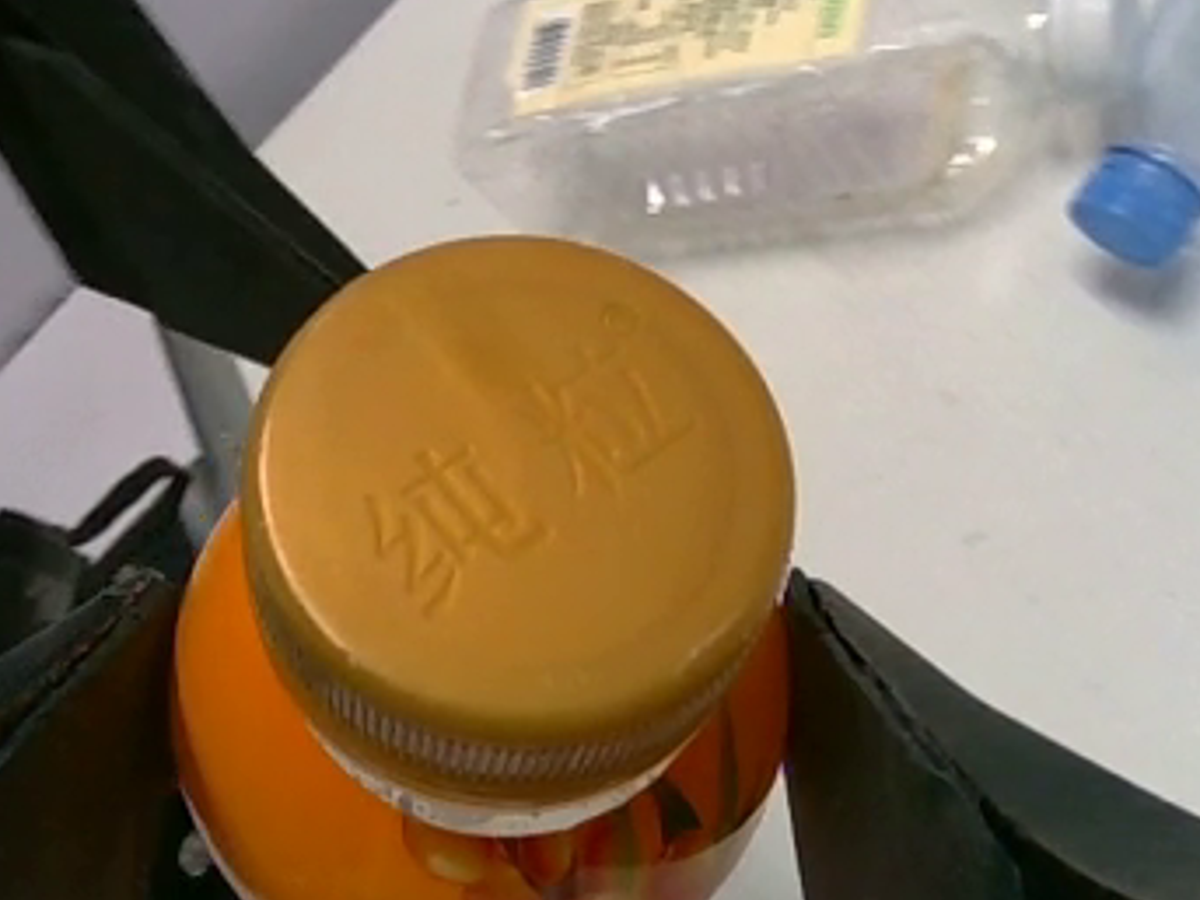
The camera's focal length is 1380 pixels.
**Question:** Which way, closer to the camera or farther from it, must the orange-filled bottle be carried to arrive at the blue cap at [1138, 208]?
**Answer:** farther

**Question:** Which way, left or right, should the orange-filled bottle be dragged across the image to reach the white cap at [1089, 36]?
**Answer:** right

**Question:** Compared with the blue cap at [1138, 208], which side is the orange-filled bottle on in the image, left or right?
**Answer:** left

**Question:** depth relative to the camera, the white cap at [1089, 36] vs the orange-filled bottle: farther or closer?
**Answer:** farther

